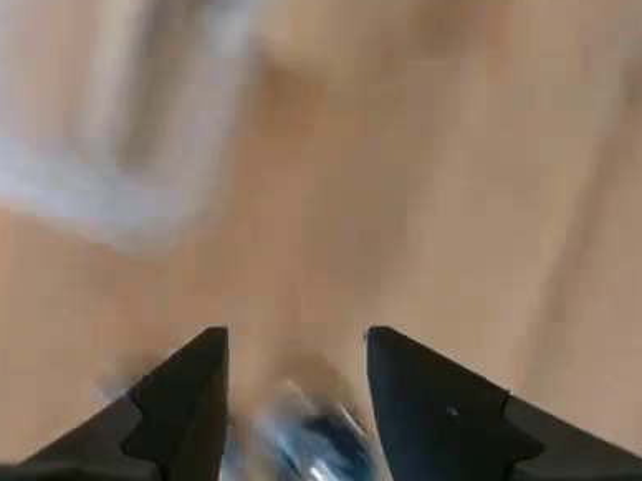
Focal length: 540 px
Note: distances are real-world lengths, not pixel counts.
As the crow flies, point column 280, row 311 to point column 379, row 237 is 0.047 m.
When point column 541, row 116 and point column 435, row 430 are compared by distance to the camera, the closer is point column 435, row 430.
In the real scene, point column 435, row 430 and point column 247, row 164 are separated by 0.145 m, point to point.
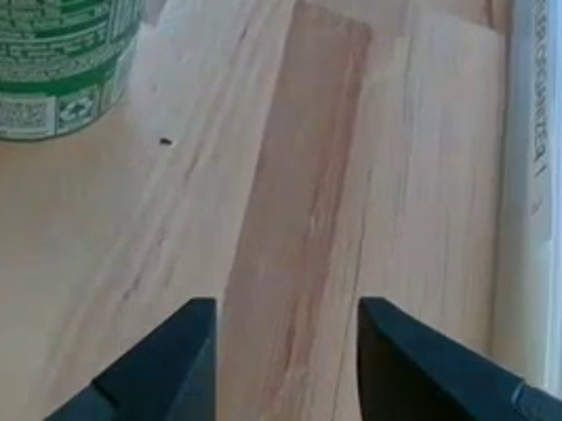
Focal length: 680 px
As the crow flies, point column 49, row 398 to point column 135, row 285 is 0.038 m.
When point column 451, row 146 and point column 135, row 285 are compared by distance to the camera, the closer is point column 135, row 285.
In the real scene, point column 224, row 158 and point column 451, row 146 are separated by 0.084 m, point to point.
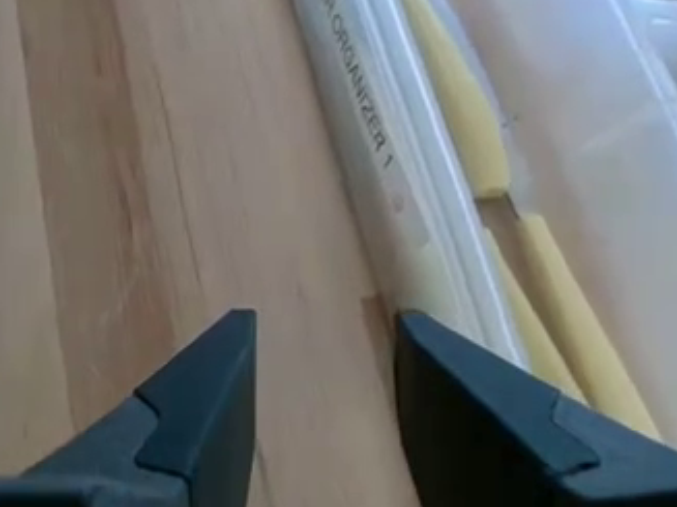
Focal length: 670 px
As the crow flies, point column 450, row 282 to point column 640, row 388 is 0.109 m.
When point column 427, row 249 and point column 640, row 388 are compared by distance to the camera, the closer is point column 427, row 249.
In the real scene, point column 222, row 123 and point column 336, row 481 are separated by 0.108 m, point to point.
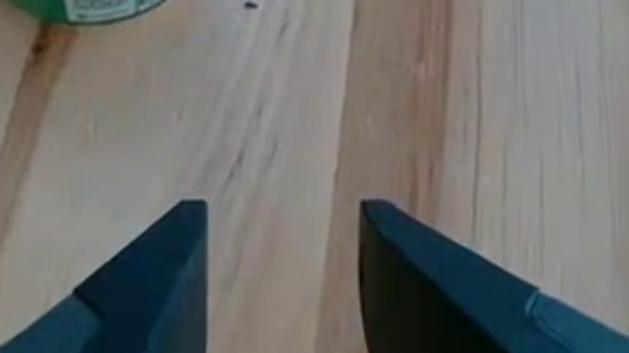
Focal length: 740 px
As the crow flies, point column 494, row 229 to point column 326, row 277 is 0.047 m.
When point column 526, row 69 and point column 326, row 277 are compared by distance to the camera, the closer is point column 326, row 277.
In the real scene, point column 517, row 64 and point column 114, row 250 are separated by 0.126 m, point to point.
